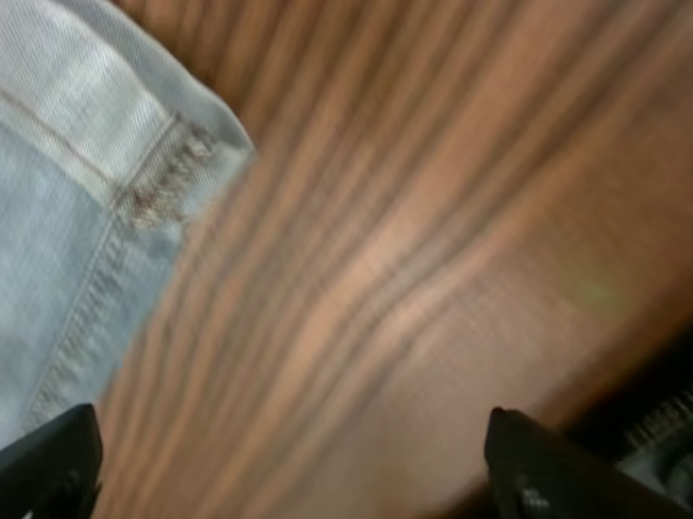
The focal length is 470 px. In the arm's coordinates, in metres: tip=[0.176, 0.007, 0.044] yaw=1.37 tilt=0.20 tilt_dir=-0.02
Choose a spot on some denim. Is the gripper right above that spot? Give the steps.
Denim: pixel (42, 145)
Spot straight below the gripper: (297, 259)
Offset right in the image ≈ -0.064 m
Offset up in the image ≈ 0.039 m
Image right, in the arm's axes = (cos(yaw), sin(yaw)) = (cos(1.37), sin(1.37)) = (0.199, 0.980)
Image up, in the arm's axes = (-sin(yaw), cos(yaw)) = (-0.980, 0.199)
Move = offset right · image right + offset up · image up = -0.064 · (0.199, 0.980) + 0.039 · (-0.980, 0.199) = (-0.051, -0.055) m
Goal = tip + move = (0.176, 0.007) + (-0.051, -0.055) = (0.125, -0.048) m
Distance to move = √((-0.051)² + (-0.055)²) = 0.075 m
Lined up (within 0.02 m)? 0.075 ≥ 0.02, so no
